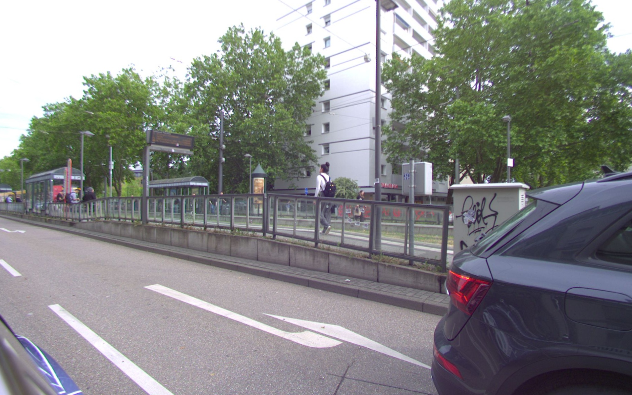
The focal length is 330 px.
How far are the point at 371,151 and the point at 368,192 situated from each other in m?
5.50

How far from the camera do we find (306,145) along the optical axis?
1802 inches

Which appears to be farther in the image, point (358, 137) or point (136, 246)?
point (358, 137)

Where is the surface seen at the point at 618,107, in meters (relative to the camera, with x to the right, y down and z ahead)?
(22.90, -6.60, 25.53)

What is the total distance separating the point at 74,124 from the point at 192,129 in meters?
23.4

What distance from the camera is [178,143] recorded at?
1218 cm

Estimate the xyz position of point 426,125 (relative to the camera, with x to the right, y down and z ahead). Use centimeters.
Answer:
(1097, -695, 3326)

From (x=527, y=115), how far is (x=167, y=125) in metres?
37.1

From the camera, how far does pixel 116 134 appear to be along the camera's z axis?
38727 mm

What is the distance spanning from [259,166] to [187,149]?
20960mm

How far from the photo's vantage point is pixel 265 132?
35.0 meters

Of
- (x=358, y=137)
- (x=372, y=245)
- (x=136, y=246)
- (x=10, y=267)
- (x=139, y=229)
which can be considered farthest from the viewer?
(x=358, y=137)

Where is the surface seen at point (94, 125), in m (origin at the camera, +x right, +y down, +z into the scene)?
(-27.23, -8.57, 40.91)

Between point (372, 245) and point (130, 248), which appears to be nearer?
point (372, 245)

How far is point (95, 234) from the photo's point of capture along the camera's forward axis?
1337 centimetres

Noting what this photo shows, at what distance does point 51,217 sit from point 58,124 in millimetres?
37467

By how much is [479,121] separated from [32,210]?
3313 centimetres

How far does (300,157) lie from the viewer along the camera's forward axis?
46612mm

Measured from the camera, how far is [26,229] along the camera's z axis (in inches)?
729

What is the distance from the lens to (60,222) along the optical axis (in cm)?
1806

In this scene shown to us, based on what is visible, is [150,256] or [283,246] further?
[150,256]

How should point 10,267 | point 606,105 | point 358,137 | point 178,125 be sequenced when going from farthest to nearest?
point 358,137 > point 178,125 > point 606,105 > point 10,267

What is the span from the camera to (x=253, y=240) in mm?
7276
